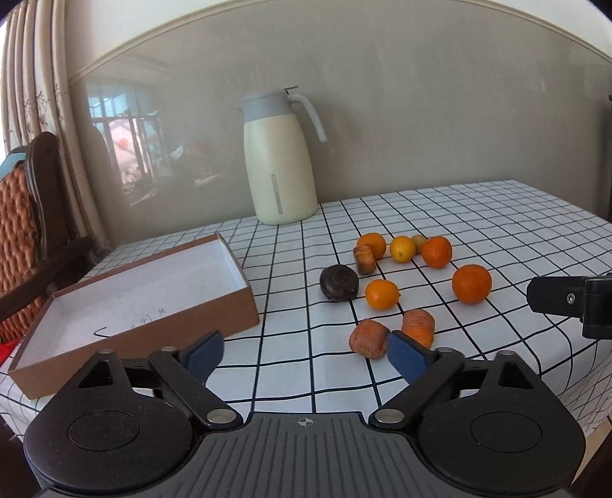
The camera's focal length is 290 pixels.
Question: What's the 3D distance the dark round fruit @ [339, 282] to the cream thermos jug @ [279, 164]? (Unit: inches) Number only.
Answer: 12.4

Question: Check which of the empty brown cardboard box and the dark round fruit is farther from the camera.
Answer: dark round fruit

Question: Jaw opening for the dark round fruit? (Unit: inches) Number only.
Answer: 1.7

